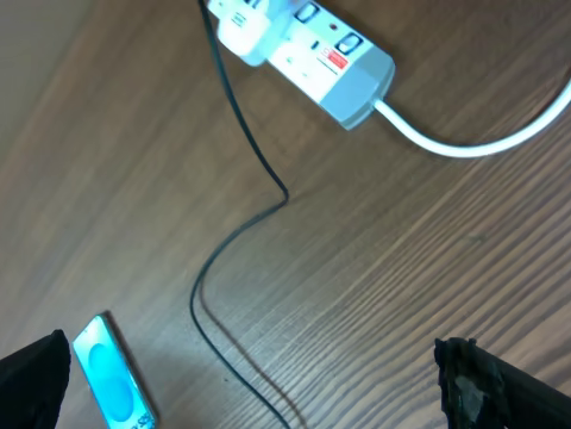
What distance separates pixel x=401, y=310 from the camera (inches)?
The camera is 12 inches from pixel x=401, y=310.
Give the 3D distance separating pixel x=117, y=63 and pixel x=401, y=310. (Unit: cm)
Best guess: 45 centimeters.
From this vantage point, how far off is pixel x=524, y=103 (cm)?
Approximately 29 centimeters.
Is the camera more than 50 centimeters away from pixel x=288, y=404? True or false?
False.
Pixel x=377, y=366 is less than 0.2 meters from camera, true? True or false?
False.
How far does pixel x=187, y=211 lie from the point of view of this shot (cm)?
Pixel x=187, y=211 sits about 42 centimeters away.
